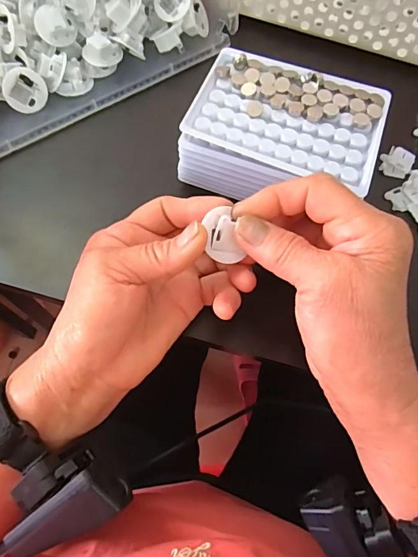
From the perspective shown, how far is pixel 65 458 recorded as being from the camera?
0.764ft

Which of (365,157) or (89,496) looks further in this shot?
(365,157)

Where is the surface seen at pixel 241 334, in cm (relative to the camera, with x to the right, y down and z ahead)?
(2.5, 4.4, 32.1)

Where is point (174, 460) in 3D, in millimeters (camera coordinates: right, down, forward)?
(-37, 192, 438)

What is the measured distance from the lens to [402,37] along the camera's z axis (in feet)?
1.178

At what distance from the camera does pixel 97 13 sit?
1.125 ft

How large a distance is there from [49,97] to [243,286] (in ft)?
0.784

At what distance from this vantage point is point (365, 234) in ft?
0.650

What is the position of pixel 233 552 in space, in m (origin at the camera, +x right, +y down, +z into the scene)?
(0.015, 0.164, 0.247)

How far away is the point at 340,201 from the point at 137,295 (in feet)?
0.394

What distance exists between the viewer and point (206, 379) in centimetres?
94.0

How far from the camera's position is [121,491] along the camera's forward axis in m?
0.229

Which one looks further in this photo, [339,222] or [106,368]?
[106,368]

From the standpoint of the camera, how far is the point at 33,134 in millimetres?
337

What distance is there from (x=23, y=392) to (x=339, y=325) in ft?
0.591

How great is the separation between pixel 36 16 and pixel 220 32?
156 millimetres

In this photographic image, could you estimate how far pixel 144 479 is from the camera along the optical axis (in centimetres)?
38.7

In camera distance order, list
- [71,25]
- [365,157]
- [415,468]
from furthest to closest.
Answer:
[71,25] → [365,157] → [415,468]

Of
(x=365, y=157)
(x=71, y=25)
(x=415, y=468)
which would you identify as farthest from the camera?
(x=71, y=25)

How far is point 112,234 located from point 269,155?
11.8 centimetres

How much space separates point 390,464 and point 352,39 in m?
0.355

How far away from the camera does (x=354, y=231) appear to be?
0.201 meters

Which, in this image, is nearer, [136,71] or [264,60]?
[264,60]
